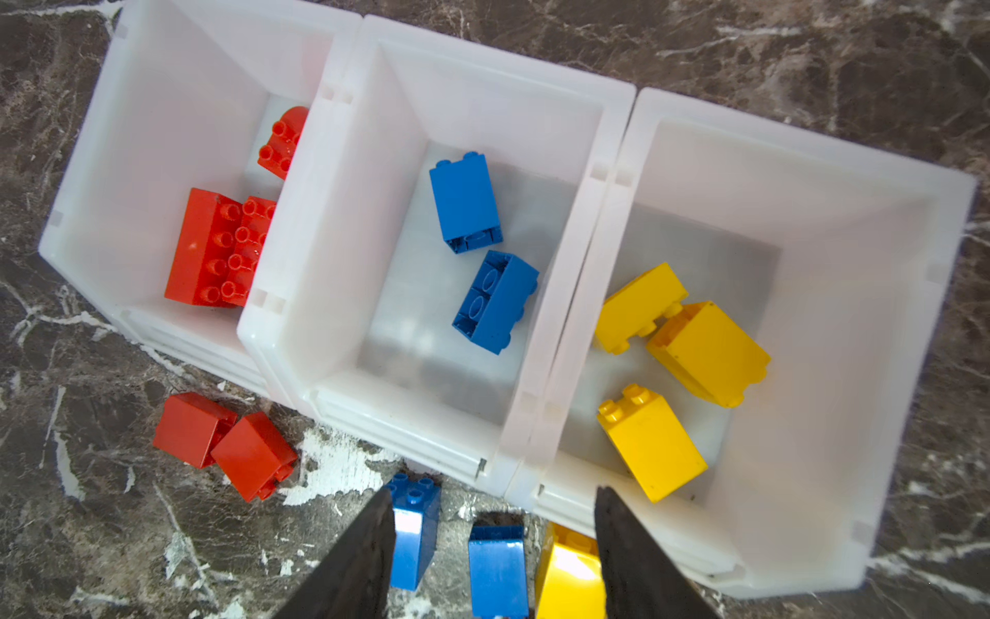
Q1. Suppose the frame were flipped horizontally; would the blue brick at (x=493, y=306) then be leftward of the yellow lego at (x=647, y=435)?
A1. no

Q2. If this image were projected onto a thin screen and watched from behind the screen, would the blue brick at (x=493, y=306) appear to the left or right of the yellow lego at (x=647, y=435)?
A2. right

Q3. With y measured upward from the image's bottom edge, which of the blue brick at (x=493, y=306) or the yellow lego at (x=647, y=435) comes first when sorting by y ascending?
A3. the yellow lego

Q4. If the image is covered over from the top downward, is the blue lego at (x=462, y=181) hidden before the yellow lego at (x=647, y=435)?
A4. yes

